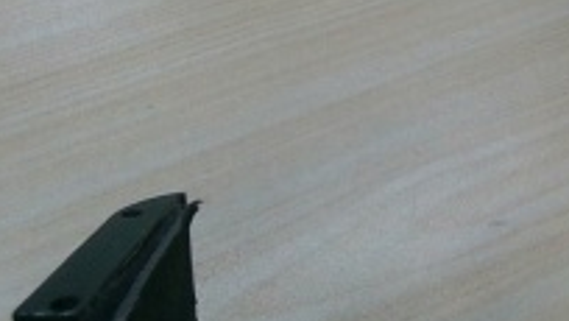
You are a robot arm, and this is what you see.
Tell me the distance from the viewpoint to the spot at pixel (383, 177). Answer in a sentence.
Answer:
The depth of the spot at pixel (383, 177) is 15.6cm.
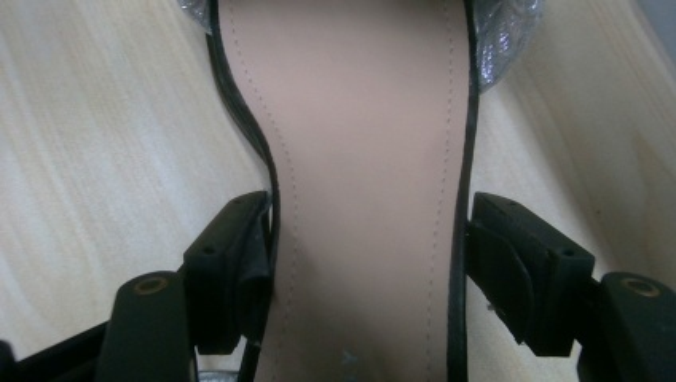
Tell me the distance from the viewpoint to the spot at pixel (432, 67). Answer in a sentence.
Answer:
The depth of the spot at pixel (432, 67) is 9.0cm.
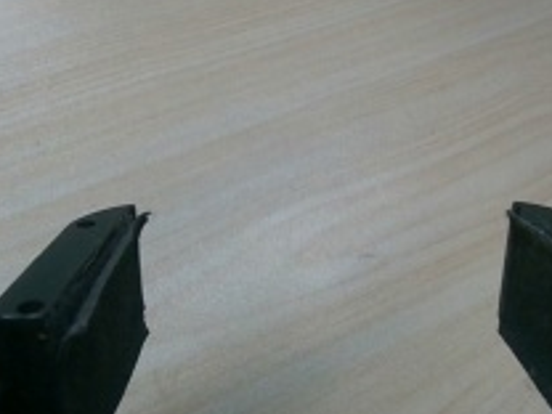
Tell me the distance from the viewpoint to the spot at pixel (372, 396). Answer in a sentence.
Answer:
The depth of the spot at pixel (372, 396) is 13.8cm.
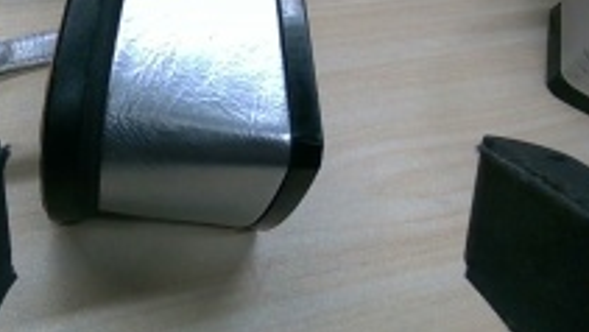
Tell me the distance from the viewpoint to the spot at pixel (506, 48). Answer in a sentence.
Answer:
The depth of the spot at pixel (506, 48) is 23.6cm.
